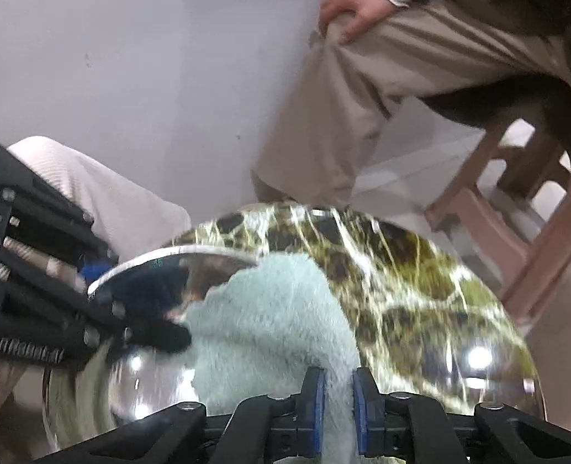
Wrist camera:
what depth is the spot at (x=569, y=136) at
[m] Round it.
0.54 metres.
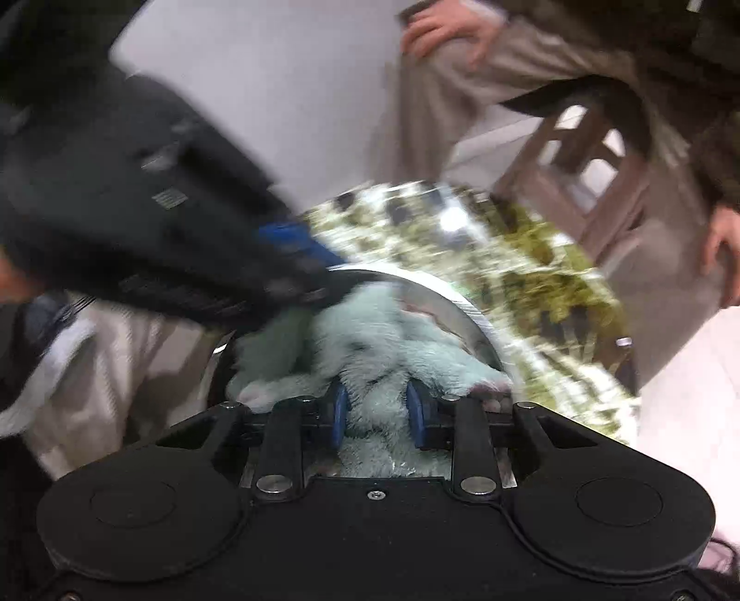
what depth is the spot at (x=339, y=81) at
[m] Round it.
0.59 metres.
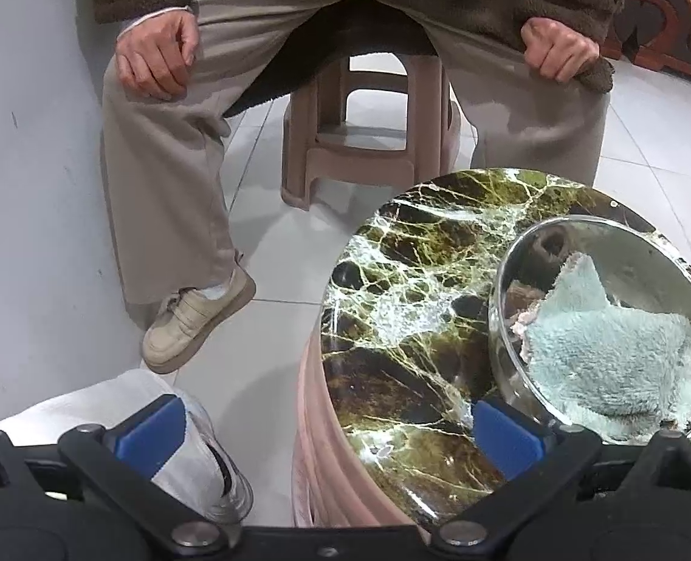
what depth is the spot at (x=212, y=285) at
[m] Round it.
0.83 metres.
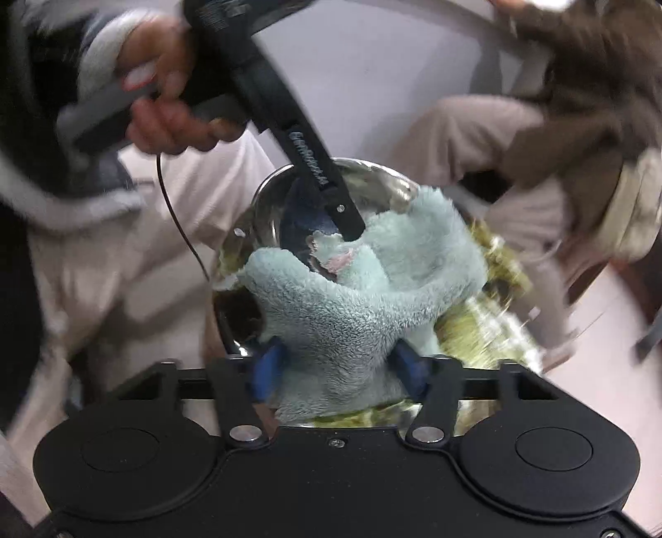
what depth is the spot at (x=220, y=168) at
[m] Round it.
0.40 metres.
